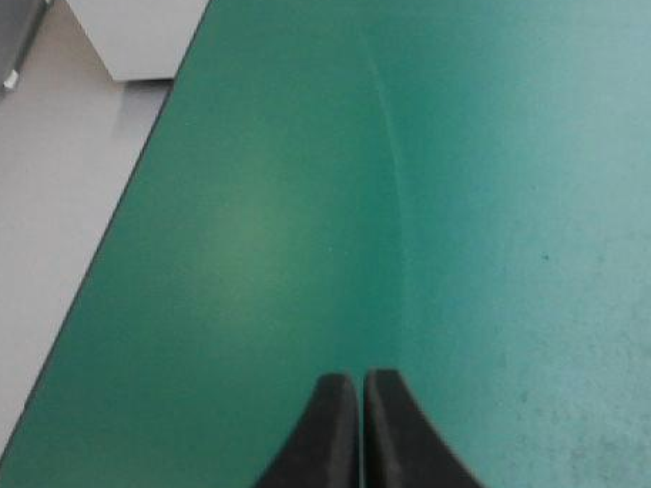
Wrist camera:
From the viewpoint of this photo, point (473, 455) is 13.4 in away.
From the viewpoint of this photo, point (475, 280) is 15.2 in away.
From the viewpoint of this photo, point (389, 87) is 18.3 in away.
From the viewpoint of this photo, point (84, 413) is 15.0 in away.
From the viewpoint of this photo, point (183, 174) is 17.9 in away.
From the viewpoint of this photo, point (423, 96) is 18.0 in away.
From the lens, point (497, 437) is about 13.5 in away.
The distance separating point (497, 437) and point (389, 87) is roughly 9.3 in.
